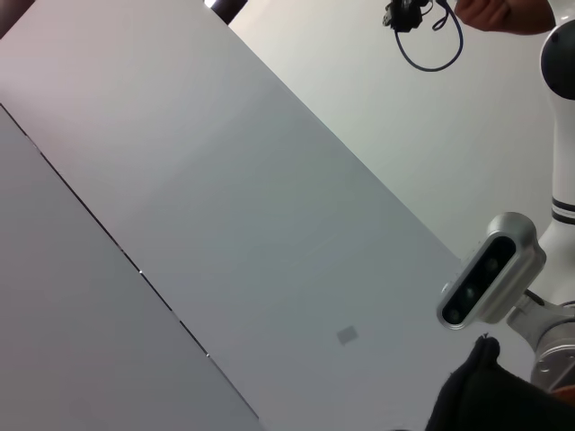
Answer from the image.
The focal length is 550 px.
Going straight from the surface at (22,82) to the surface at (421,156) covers 124 cm.
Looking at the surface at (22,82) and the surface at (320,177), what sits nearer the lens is the surface at (320,177).
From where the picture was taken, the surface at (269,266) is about 88 cm away.
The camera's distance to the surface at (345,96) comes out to 195 cm.
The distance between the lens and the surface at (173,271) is 93 cm.
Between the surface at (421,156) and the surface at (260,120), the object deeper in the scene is the surface at (421,156).
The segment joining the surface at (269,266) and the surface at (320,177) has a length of 17 cm.
